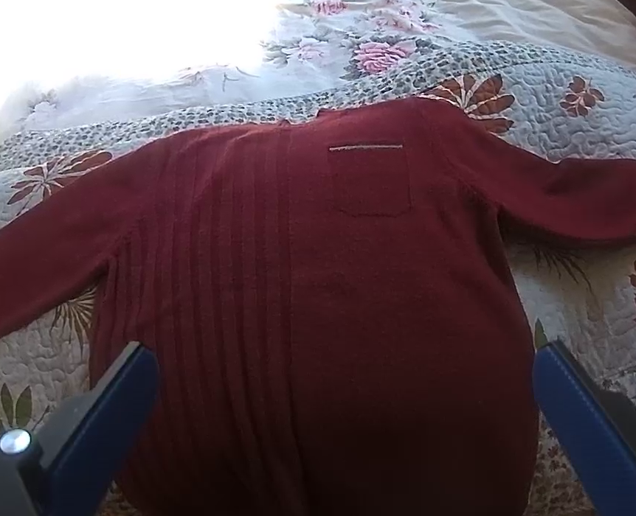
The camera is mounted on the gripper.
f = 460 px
Find the depth of pixel <607, 349>. In centimetres, please. Digits only.
Answer: 40.5
Which sits further from the lens, pixel <515, 146> or pixel <402, 321>?
Answer: pixel <515, 146>
Is pixel <517, 329> further away from the camera than pixel <133, 89>?
Answer: no
